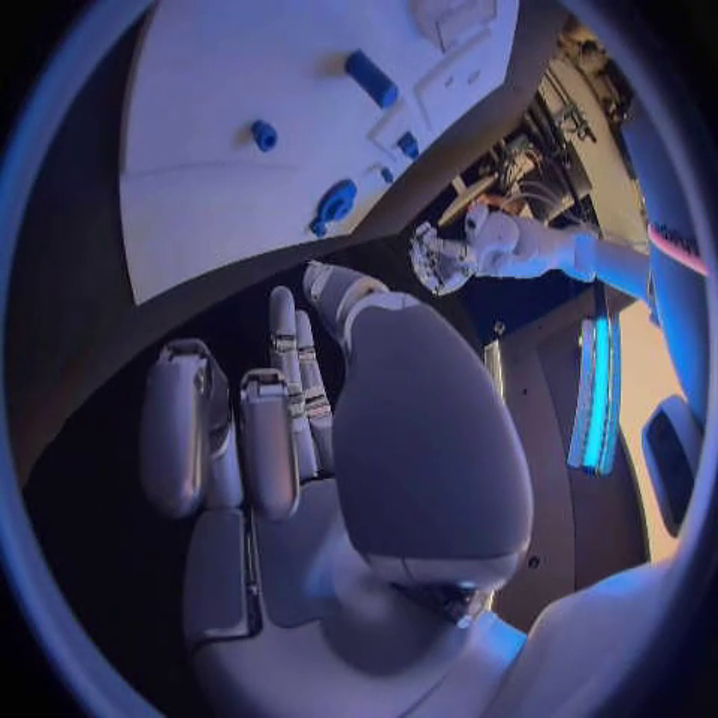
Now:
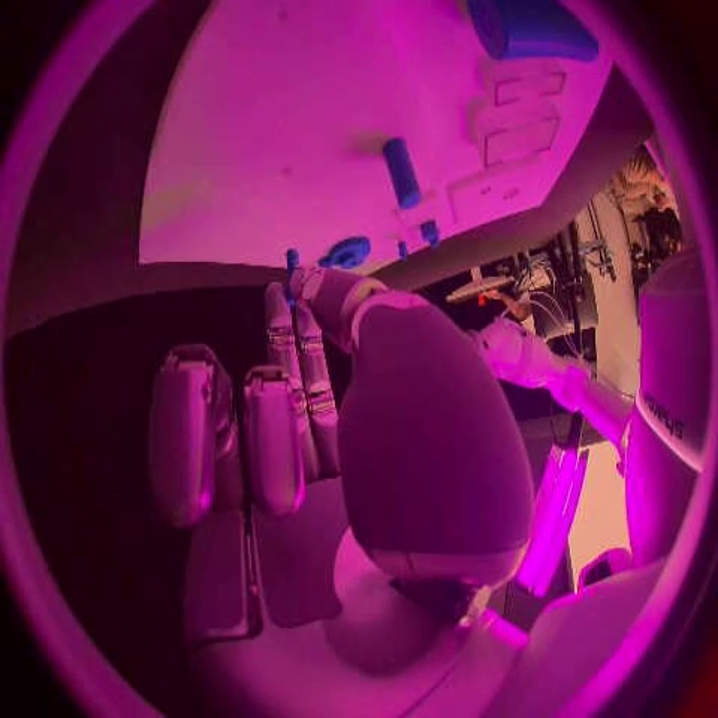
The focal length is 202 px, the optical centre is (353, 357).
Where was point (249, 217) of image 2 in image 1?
[232, 198]
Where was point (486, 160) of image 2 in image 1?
[443, 46]
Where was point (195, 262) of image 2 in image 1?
[189, 279]
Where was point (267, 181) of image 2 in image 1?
[241, 146]
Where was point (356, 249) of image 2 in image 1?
[344, 194]
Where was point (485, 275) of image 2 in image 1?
[469, 184]
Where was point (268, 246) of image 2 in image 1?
[258, 226]
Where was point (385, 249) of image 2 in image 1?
[370, 183]
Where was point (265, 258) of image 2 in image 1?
[258, 242]
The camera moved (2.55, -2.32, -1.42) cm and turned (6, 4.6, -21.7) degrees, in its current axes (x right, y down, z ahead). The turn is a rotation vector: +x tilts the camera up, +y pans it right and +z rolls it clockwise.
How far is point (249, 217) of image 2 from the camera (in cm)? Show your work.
In image 1: (232, 198)
Lens distortion: too large to triangulate
Depth by eye ~ 14.6 cm
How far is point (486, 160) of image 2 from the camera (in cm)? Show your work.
In image 1: (443, 46)
Lens distortion: too large to triangulate
Depth by eye ~ 11.2 cm
